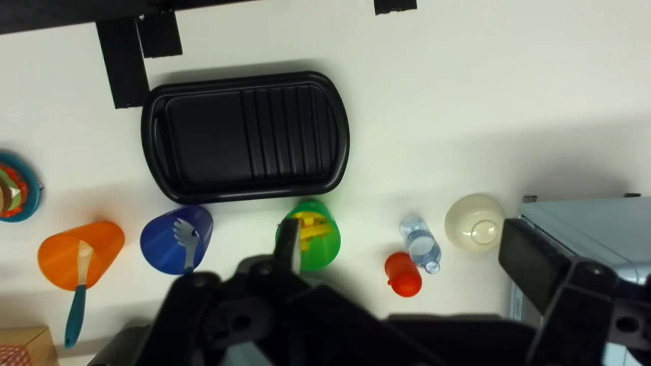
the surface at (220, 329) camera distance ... 108 millimeters
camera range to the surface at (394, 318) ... 98 millimeters
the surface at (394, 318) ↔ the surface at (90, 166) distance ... 531 millimeters
